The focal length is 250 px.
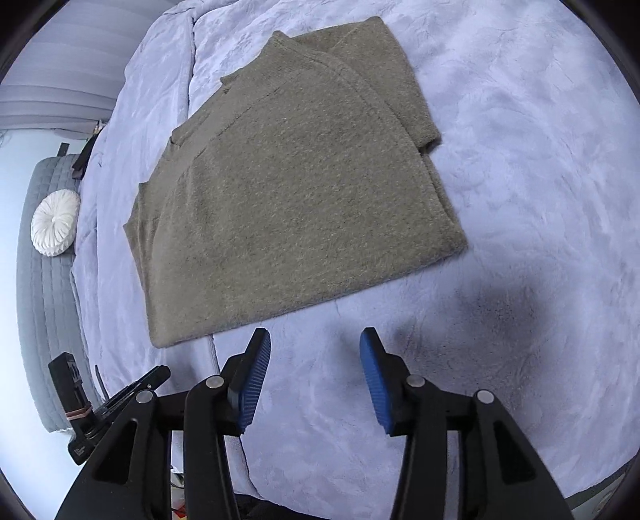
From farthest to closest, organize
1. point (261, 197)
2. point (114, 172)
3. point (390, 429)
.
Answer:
point (114, 172)
point (261, 197)
point (390, 429)

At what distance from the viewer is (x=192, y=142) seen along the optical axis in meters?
0.255

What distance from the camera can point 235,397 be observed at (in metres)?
0.072

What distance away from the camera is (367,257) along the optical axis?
15.6 cm

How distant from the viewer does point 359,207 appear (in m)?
0.159

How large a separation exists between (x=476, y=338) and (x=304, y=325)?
134mm

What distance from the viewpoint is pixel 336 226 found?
6.57 inches

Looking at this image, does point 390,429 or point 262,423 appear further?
point 262,423

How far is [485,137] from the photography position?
0.122 metres

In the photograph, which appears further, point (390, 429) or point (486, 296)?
point (486, 296)

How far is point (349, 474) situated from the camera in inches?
6.93

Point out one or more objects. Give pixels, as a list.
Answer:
- white round cushion (56, 228)
- grey quilted bench (44, 304)

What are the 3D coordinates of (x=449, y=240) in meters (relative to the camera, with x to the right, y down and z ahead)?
(0.079, -0.019, 0.128)

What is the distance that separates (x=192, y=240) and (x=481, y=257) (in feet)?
0.872

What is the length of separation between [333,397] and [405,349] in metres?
0.075

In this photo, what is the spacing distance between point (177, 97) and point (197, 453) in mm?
523

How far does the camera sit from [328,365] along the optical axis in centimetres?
19.2

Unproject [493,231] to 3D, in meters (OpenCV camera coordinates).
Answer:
(0.116, -0.027, 0.128)
